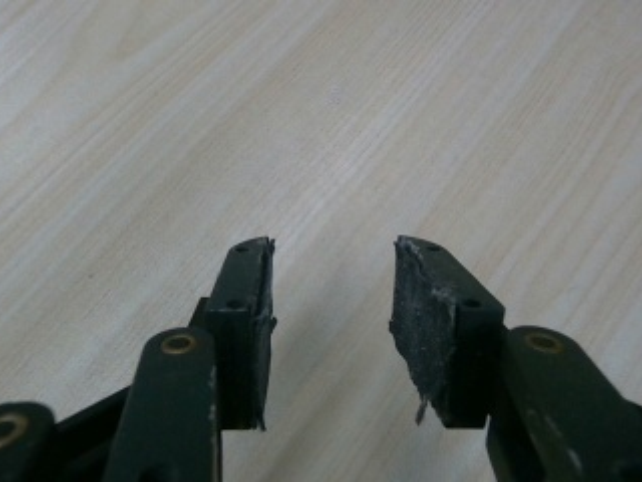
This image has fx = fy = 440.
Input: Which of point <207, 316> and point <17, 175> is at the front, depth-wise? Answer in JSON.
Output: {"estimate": "point <207, 316>"}
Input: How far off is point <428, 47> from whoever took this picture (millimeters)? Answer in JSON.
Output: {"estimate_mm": 176}
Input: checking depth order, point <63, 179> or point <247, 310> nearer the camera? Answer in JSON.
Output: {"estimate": "point <247, 310>"}
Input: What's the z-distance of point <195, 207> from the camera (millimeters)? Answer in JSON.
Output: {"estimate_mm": 150}
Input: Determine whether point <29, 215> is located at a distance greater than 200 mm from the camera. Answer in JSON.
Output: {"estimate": false}
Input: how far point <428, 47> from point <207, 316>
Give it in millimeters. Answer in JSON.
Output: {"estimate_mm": 151}
